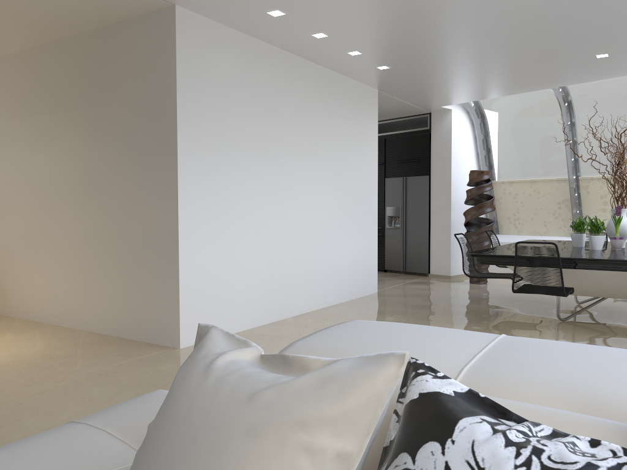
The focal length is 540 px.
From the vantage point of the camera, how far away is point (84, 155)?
527 centimetres

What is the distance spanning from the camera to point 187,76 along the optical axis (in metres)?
4.65

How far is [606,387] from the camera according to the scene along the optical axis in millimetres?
1019

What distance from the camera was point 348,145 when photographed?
23.1 ft

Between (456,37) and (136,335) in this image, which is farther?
(456,37)

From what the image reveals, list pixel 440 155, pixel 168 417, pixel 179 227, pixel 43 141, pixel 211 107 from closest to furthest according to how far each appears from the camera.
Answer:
pixel 168 417
pixel 179 227
pixel 211 107
pixel 43 141
pixel 440 155

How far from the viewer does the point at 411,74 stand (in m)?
6.89

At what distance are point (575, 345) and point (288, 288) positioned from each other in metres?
4.77

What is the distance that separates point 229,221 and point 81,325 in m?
1.85

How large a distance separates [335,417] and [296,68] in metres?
5.64

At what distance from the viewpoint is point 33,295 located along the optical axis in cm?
585

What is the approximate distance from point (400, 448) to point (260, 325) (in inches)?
192

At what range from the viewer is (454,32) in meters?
5.24

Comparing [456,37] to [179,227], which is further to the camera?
[456,37]

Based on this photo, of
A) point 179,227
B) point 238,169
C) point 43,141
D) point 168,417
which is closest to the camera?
point 168,417

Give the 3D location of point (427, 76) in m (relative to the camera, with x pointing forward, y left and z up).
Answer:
(6.95, -1.45, 2.04)

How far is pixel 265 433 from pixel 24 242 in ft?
19.6

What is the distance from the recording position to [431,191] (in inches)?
377

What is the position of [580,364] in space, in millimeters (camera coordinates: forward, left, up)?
(1143, -561, -273)

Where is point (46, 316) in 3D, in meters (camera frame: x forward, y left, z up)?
(5.73, 2.81, -0.86)

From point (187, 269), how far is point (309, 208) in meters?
2.01

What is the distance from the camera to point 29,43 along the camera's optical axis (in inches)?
219

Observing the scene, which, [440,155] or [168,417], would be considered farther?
[440,155]
